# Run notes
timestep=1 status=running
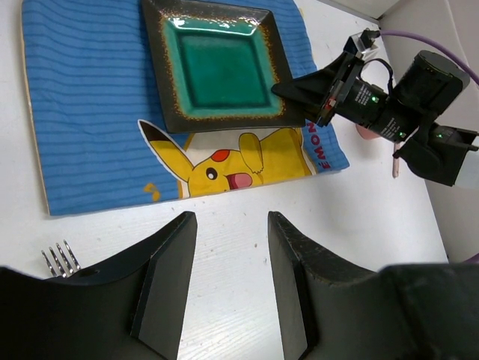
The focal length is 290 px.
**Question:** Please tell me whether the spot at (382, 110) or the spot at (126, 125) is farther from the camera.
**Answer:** the spot at (382, 110)

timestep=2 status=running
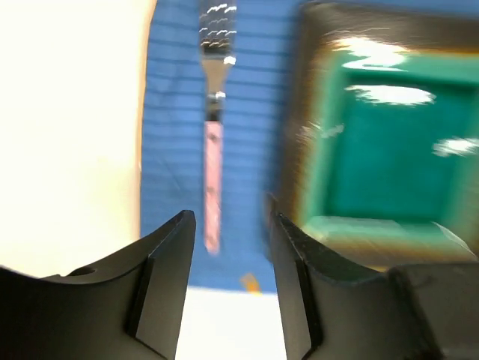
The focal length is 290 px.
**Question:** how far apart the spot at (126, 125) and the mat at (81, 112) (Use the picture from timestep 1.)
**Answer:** ~4.8 centimeters

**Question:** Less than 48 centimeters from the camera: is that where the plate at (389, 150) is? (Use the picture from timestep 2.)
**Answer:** yes

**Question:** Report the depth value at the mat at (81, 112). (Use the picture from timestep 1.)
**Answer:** ~32.1 centimeters

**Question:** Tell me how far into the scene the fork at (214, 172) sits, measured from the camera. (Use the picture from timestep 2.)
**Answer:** ~27.4 centimeters

